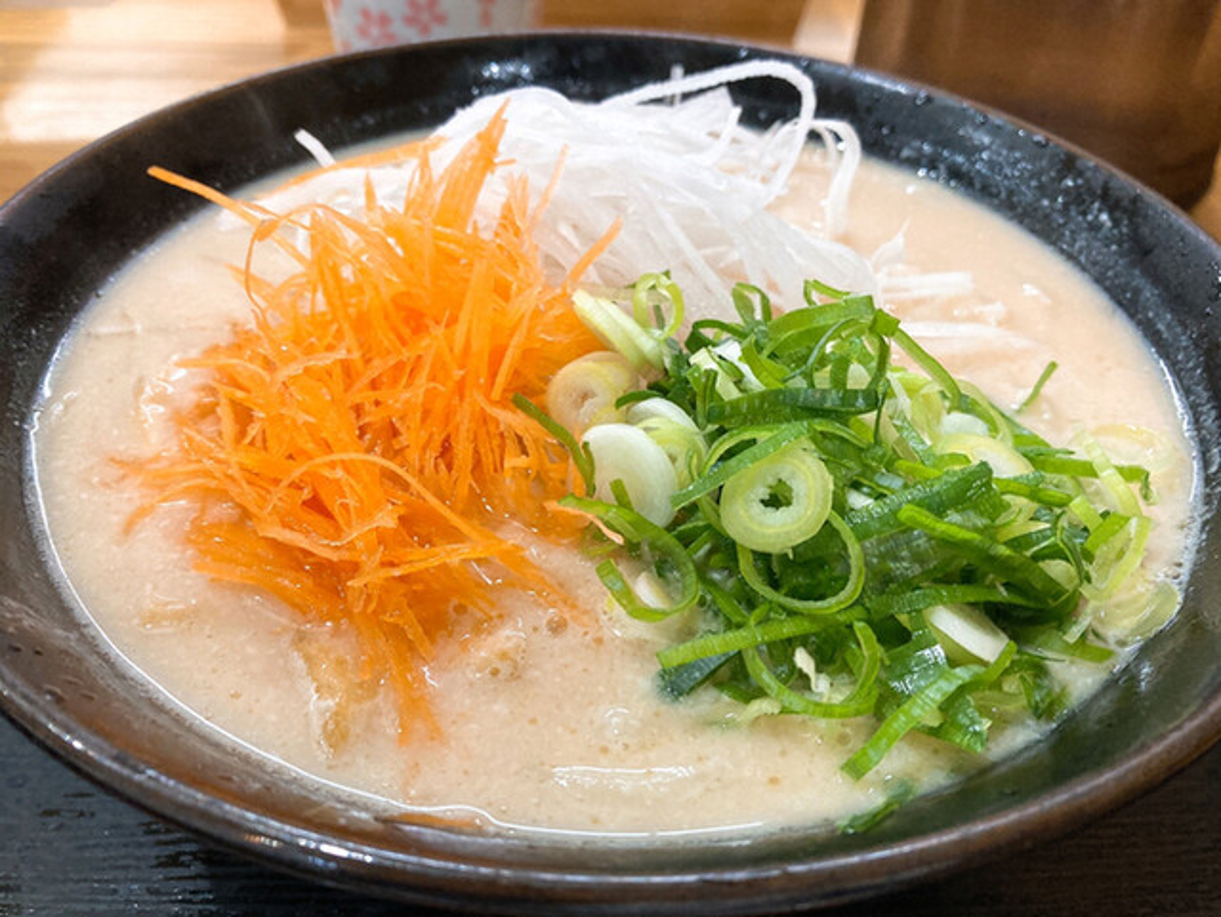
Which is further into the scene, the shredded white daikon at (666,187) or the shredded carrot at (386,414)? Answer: The shredded white daikon.
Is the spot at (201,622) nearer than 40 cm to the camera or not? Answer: Yes.
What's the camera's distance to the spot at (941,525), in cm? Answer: 17.4 cm.
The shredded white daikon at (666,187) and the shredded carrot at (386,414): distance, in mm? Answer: 73 mm.
